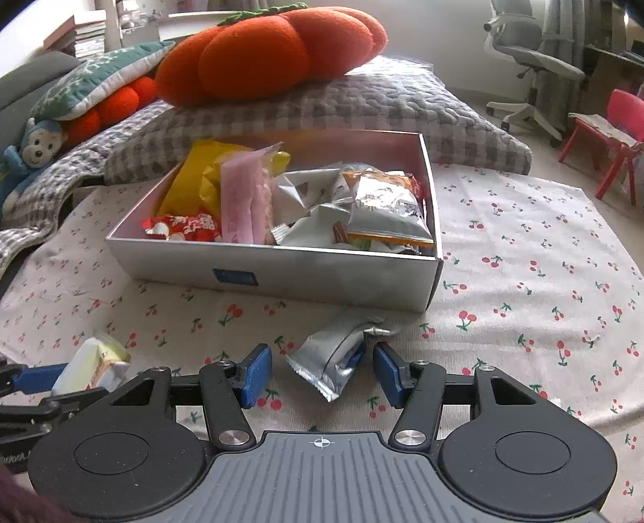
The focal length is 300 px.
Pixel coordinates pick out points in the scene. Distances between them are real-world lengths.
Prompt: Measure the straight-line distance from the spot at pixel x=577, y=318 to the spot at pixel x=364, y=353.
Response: Roughly 17 centimeters.

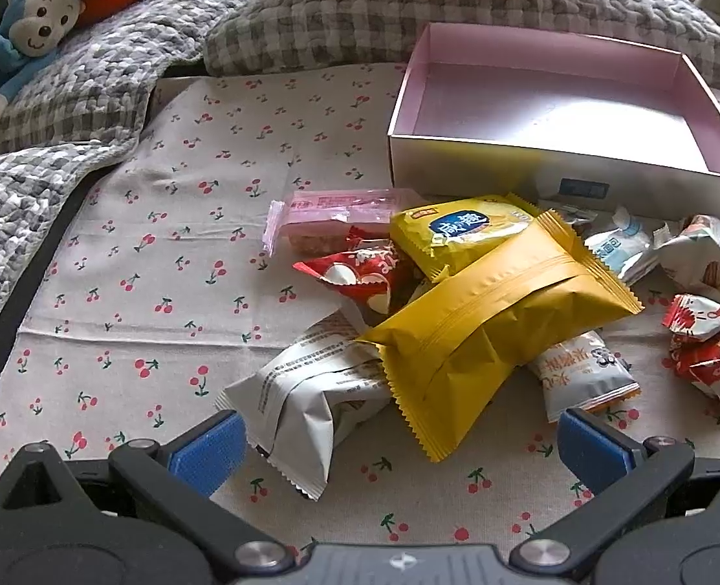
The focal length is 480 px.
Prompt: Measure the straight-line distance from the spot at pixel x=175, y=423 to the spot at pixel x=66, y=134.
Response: Roughly 36 centimeters.

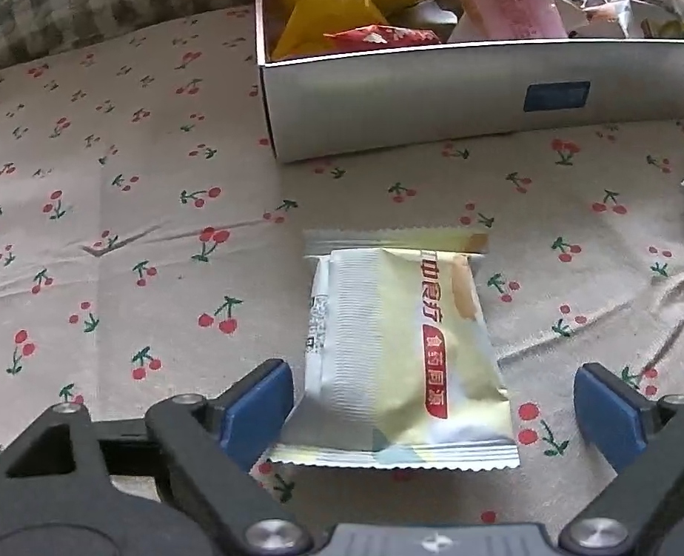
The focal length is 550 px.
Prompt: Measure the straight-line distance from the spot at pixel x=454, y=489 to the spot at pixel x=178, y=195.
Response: Roughly 16 centimeters.

